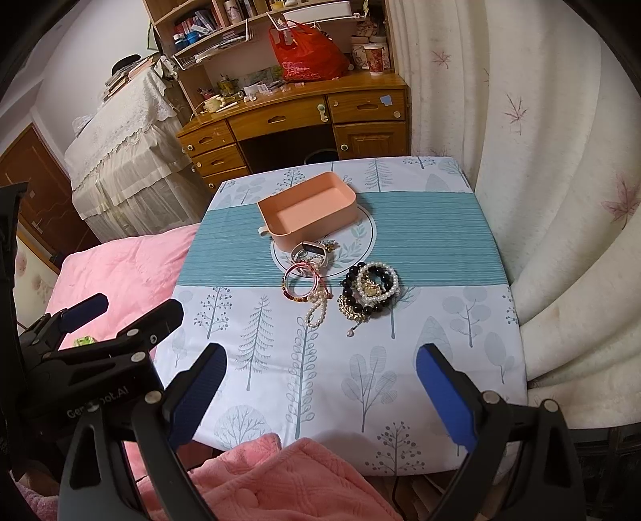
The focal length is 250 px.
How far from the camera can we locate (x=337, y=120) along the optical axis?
0.94m

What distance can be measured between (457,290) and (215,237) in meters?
0.52

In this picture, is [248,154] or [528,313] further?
[248,154]

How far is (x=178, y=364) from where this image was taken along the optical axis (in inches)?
15.03

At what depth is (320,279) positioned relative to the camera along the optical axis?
41.0 cm

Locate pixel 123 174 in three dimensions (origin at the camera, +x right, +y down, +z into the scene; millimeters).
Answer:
(-1277, -654, 1098)

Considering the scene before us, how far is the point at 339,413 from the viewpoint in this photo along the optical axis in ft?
0.97

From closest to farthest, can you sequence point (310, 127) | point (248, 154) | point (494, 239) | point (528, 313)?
1. point (528, 313)
2. point (494, 239)
3. point (310, 127)
4. point (248, 154)

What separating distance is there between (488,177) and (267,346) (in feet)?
1.68

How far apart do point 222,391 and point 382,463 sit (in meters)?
0.26

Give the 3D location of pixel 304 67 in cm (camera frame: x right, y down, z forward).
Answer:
(-8.0, -96.5, 82.9)

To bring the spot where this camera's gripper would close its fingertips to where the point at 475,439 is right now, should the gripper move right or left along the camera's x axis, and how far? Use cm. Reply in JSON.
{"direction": "right", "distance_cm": 5.0}

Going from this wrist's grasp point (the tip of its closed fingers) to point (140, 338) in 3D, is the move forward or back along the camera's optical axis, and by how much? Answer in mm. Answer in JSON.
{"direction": "back", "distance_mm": 35}

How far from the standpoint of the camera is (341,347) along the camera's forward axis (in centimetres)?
34.5

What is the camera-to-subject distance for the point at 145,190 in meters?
1.21

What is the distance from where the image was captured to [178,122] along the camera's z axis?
1066 mm

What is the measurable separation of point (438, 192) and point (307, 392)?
0.46 metres

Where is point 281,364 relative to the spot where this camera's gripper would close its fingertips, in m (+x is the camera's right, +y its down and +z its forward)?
(-0.061, 0.096, 0.220)

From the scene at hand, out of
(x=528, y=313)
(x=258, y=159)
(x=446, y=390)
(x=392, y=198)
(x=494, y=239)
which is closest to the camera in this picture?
(x=446, y=390)

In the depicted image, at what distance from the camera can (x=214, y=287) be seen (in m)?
0.46

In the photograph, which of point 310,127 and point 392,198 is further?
point 310,127

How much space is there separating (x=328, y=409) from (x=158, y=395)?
28.0 cm

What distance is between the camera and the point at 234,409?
12.71 inches

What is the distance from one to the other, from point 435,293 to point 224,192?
1.956 ft

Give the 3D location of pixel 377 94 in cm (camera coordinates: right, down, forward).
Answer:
(23.4, -75.9, 80.0)

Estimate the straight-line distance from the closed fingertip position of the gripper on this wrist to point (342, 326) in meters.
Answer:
0.24
